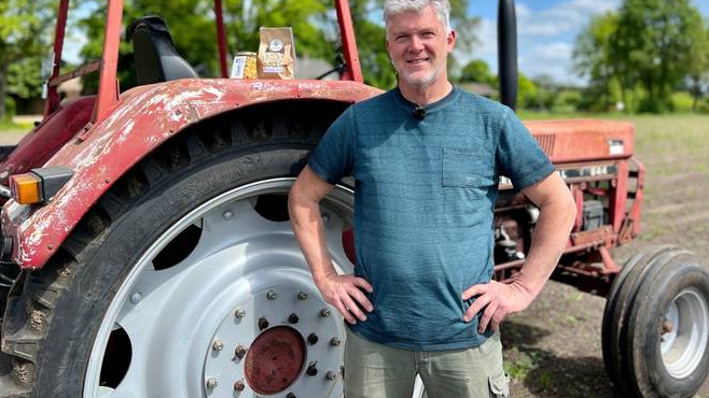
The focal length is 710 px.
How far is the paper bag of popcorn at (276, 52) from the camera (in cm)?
263.7
